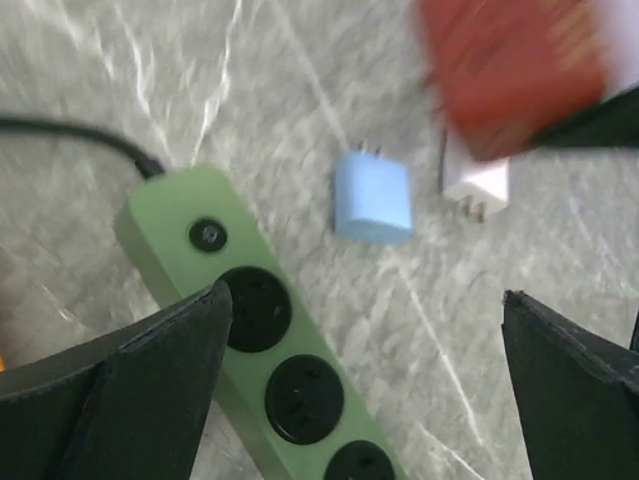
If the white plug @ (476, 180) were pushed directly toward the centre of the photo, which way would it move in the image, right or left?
left
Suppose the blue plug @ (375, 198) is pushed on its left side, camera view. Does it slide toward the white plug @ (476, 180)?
yes
